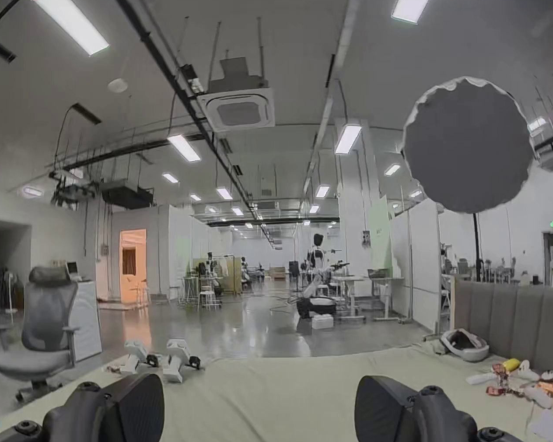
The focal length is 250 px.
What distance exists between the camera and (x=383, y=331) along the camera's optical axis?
3140 mm

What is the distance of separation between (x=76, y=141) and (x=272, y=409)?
886.3cm

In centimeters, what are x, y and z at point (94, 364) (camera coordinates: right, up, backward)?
(-185.5, -136.9, -175.2)

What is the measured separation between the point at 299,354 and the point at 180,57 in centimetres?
581.4

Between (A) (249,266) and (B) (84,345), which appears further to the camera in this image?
(A) (249,266)

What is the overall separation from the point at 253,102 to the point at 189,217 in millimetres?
5552

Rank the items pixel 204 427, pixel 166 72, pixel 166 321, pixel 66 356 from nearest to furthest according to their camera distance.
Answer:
pixel 204 427, pixel 66 356, pixel 166 72, pixel 166 321

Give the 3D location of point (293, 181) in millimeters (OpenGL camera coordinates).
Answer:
(605, 1421, -8897)

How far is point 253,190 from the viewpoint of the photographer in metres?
9.053

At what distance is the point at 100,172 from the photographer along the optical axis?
6593mm

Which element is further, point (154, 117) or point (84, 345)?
point (154, 117)

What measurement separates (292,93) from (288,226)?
4.225 metres

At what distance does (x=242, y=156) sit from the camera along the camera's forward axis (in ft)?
28.880

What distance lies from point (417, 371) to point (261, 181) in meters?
8.578

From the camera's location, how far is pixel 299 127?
23.816 feet

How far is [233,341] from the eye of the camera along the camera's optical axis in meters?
3.092

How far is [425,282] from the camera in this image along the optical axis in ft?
9.871

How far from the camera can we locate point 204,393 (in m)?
0.752

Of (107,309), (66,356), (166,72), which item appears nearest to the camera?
(66,356)

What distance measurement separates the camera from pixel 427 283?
9.649 feet

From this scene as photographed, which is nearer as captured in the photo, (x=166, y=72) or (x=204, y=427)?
(x=204, y=427)

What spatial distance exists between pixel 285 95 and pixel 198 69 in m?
2.223

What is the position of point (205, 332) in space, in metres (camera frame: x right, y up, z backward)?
(-1.128, -1.737, -3.542)
